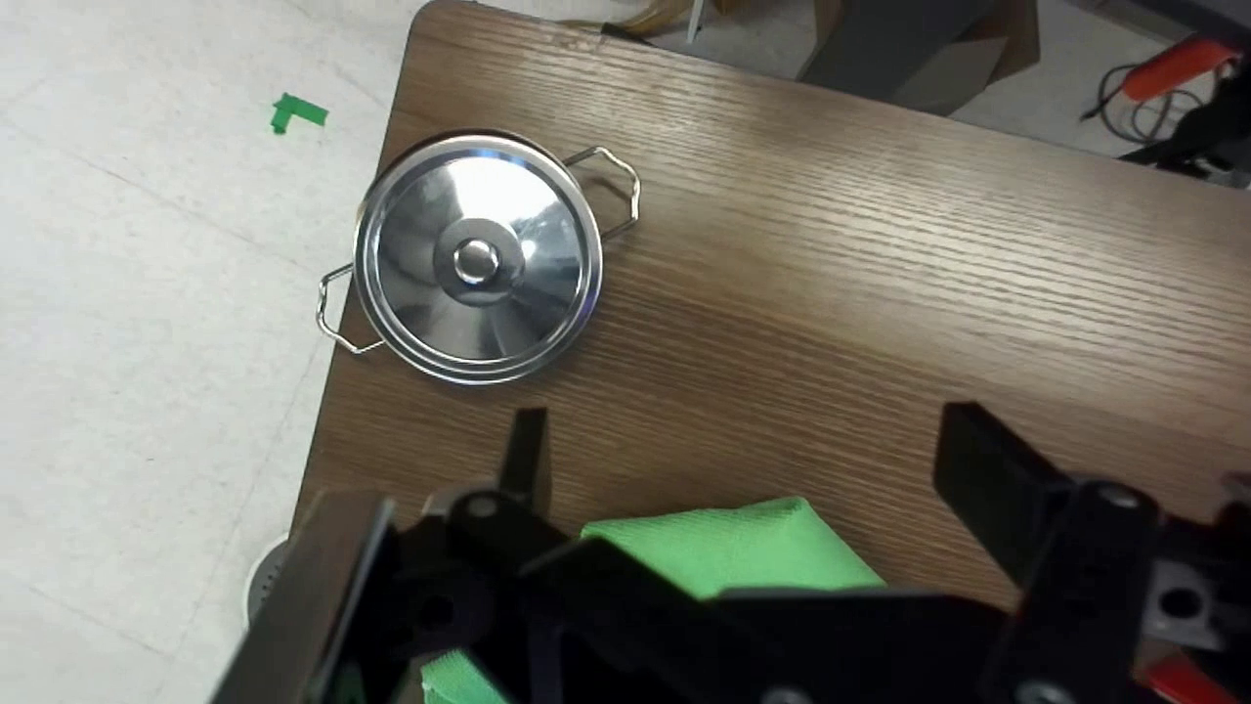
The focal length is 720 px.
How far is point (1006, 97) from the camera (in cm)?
97.8
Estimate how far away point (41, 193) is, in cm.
112.3
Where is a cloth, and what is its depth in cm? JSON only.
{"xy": [766, 544], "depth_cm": 30.9}
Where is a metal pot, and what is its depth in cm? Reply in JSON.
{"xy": [475, 267], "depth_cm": 30.7}
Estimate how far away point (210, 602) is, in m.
1.175
